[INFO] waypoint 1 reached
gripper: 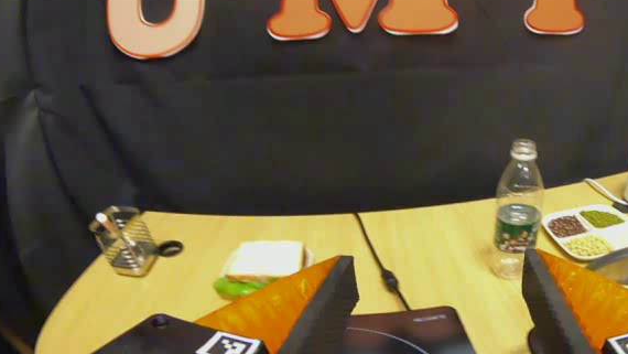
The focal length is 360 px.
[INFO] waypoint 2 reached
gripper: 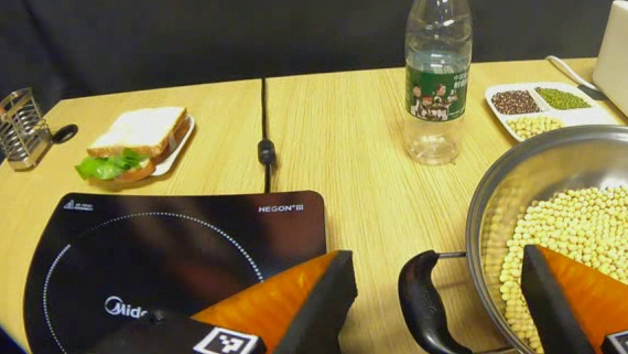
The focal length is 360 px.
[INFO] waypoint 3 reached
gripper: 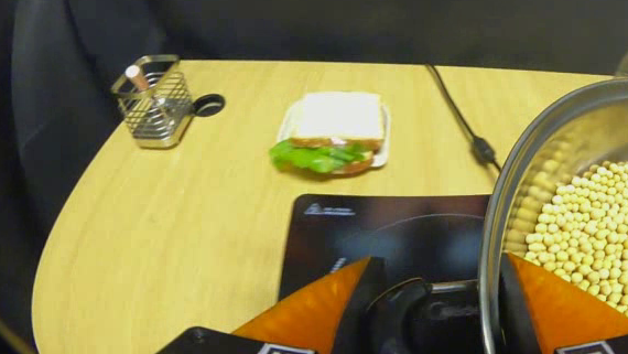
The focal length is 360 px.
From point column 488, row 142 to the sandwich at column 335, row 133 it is 19.0 cm.
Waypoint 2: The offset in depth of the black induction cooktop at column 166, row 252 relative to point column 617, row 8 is -5.2 cm.
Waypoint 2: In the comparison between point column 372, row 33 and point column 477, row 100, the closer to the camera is point column 477, row 100.
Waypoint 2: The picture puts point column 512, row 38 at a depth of 51.2 cm.
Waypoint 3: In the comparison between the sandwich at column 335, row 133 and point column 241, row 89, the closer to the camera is the sandwich at column 335, row 133.
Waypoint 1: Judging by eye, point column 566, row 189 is 57.2 cm from the camera.
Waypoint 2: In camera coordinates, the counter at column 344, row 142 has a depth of 38.1 cm.
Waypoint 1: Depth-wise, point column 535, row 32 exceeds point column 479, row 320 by 16.1 cm.
